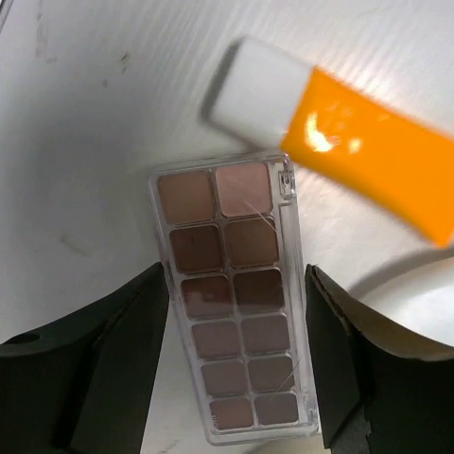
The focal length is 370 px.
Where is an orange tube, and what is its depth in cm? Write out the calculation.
Position in the image: (426, 175)
Opposite edges: (367, 195), (404, 117)
Apparent size = sqrt((404 - 367)^2 + (195 - 117)^2) = 86 px
Actual size: about 3.3 cm
Distance = focal length * actual size / apparent size = 370 * 3.3 / 86 = 14.2 cm
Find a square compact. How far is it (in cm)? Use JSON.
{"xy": [226, 210], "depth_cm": 13.2}
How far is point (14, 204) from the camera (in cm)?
15.3
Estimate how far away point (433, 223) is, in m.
0.155
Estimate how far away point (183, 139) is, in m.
0.151
